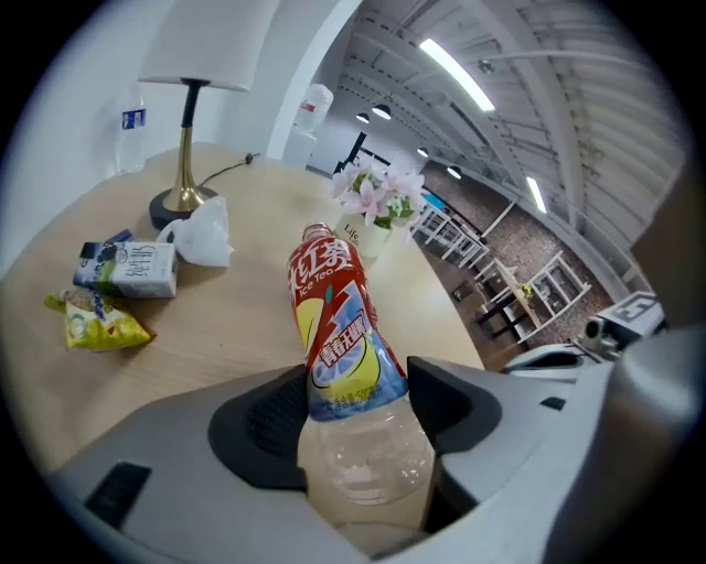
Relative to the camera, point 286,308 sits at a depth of 206 mm.
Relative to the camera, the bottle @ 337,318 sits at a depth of 87 mm.
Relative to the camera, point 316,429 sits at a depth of 131 mm.
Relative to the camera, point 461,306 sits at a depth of 2385 mm.
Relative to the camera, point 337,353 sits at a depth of 80 mm.
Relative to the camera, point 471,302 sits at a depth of 2730 mm.
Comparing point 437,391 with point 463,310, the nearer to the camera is point 437,391.
